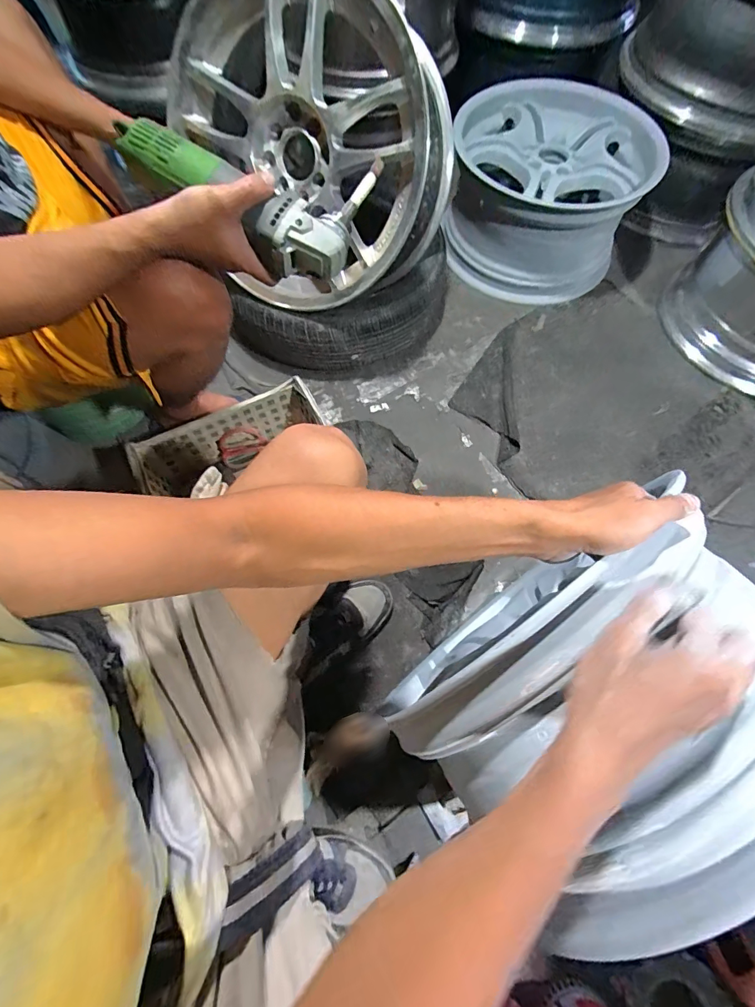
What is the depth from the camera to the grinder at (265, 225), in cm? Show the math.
Opposite edges: (115, 142), (376, 184)
True size across the line of sight: about 29.7 cm
Size in pixels = sqrt((376 - 115)^2 + (184 - 142)^2) = 264 px
Focal length: about 420 px
Depth = focal length * true size / size in pixels = 420 * 29.7 / 264 = 47.2 cm
